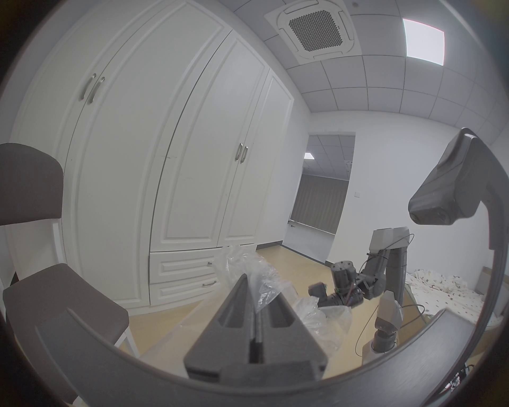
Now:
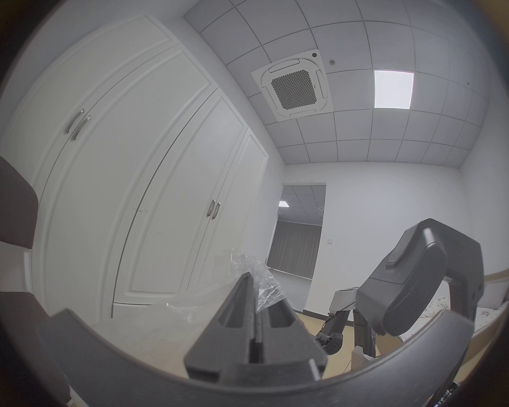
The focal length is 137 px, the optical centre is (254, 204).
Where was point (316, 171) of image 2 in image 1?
[345, 119]
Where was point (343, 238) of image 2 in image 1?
[371, 193]
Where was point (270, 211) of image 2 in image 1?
[295, 161]
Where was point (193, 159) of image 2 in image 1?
[216, 102]
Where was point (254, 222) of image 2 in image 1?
[279, 173]
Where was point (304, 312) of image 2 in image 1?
[326, 263]
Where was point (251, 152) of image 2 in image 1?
[275, 94]
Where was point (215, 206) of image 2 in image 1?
[242, 150]
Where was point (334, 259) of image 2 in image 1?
[360, 213]
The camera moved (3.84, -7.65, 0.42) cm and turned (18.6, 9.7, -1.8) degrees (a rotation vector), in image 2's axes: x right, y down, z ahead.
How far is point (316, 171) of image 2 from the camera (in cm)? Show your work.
In image 1: (345, 119)
Lens distortion: too large to triangulate
Depth by eye ≈ 272.6 cm
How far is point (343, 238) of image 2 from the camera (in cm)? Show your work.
In image 1: (371, 193)
Lens distortion: too large to triangulate
Depth by eye ≈ 198.6 cm
